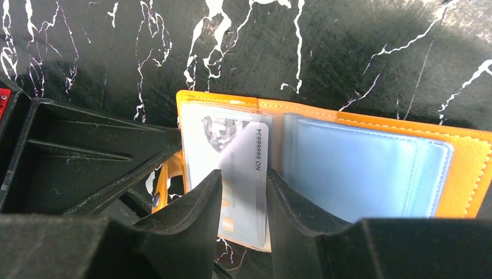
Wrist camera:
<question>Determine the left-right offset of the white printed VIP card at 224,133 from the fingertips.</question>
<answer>About 0.010 m left, I think.</answer>
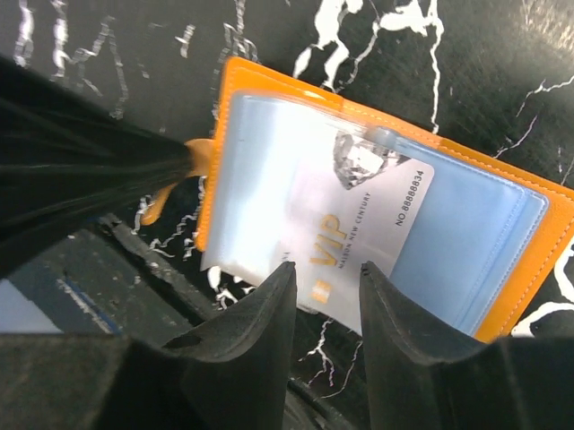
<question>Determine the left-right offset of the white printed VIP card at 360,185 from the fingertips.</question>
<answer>About 0.014 m right, I think.</answer>
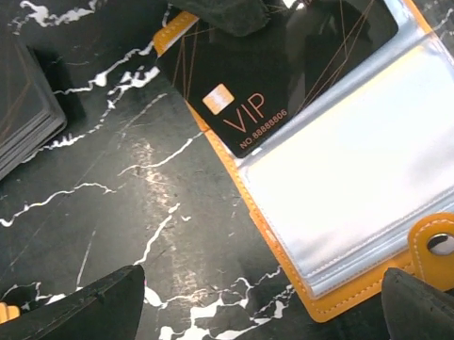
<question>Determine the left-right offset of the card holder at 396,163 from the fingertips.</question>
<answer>About 0.053 m right, I think.</answer>
